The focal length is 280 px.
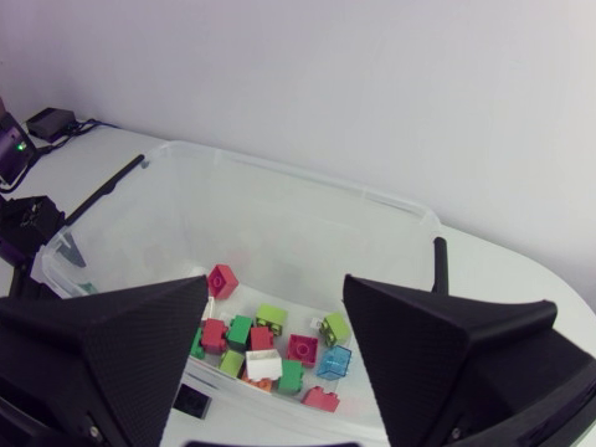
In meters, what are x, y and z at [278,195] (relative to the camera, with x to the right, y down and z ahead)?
(-0.018, -0.026, 0.258)

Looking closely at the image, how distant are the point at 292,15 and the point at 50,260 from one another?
0.44 m

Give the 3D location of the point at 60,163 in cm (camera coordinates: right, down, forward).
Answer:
(-60.0, -14.6, 51.6)

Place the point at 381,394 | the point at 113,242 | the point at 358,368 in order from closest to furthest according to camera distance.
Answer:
the point at 381,394 → the point at 113,242 → the point at 358,368

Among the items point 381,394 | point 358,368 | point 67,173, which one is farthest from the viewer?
point 67,173

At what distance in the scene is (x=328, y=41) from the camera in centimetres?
36.0

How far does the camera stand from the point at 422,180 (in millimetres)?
460

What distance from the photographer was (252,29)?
37.9cm

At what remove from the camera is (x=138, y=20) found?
40.8 centimetres

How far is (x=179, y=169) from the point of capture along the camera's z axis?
27.3cm

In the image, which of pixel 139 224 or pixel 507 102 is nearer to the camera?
pixel 139 224

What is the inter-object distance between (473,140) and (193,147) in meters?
0.41

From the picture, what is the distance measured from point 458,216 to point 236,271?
0.41 meters

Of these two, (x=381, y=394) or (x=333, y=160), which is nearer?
(x=381, y=394)

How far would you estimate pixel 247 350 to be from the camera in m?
0.28

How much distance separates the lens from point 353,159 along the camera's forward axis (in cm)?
48.8

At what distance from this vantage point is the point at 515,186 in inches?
15.25

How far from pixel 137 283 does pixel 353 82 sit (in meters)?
0.41

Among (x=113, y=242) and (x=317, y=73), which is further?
(x=317, y=73)

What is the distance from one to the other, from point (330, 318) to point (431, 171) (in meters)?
0.31

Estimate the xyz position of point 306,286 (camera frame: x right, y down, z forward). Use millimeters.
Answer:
(10, 72, 317)

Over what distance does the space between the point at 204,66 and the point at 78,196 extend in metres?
0.36

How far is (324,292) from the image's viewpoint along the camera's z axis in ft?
1.03
